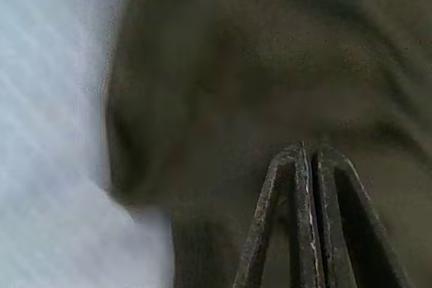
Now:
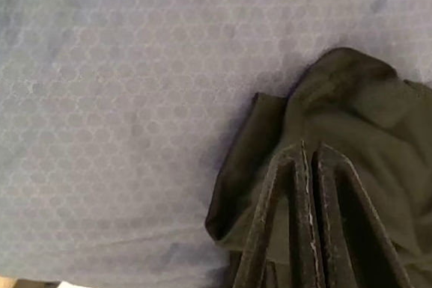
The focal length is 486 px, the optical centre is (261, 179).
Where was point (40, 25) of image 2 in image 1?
out of view
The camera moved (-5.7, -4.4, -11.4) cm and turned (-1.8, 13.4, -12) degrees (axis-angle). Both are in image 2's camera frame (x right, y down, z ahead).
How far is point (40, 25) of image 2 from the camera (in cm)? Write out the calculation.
In image 1: out of view, so can't triangulate
Depth ~ 21.2 cm
